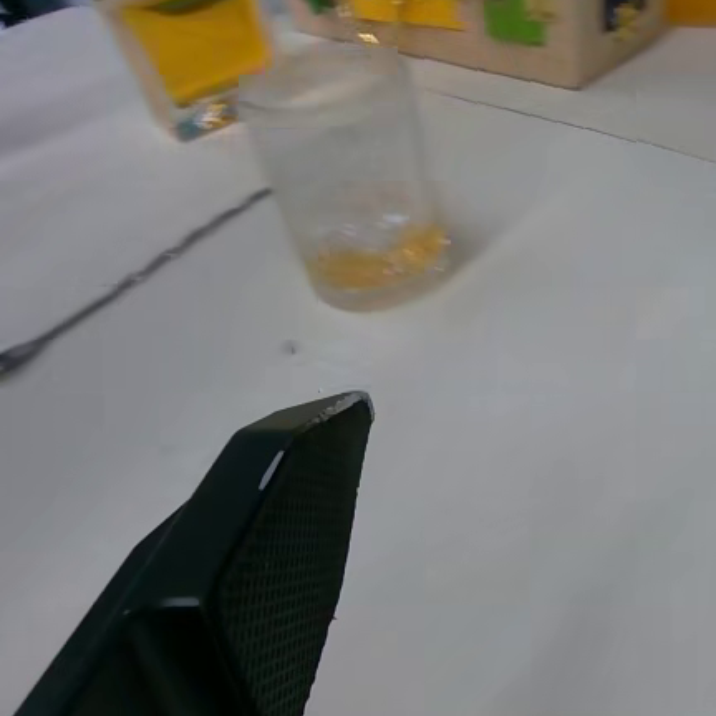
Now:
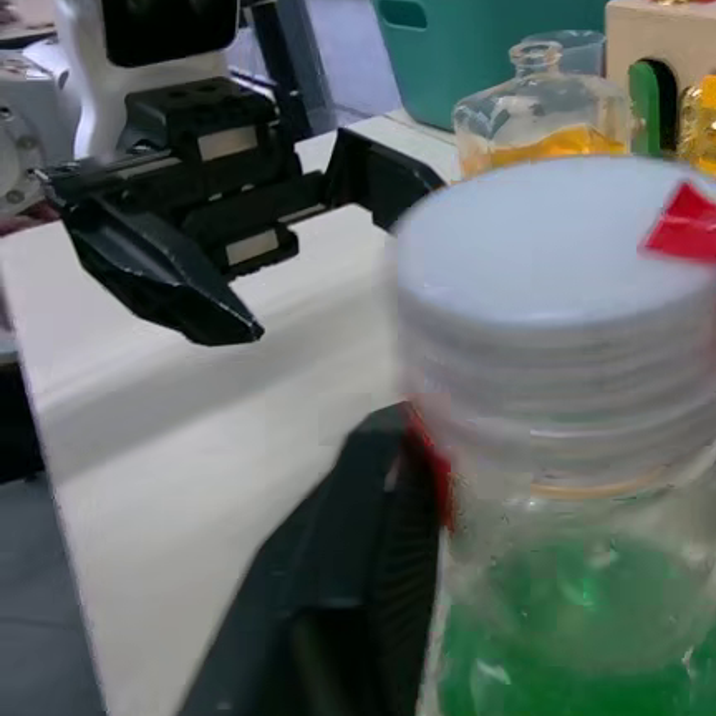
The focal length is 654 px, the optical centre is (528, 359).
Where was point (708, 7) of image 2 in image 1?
out of view
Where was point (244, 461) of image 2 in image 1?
out of view
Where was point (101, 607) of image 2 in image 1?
out of view
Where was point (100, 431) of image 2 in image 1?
out of view
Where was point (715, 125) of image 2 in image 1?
out of view
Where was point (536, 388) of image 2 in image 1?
out of view
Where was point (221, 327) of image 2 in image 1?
out of view
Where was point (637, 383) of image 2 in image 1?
out of view
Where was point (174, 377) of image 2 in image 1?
out of view
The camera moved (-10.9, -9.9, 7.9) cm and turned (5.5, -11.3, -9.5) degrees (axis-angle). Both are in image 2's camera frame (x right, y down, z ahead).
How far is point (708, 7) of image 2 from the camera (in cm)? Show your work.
Match in image 1: out of view, so can't triangulate
Depth ≈ 42.0 cm
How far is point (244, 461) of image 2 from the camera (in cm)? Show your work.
Match in image 1: out of view, so can't triangulate
Depth ≈ 31.1 cm
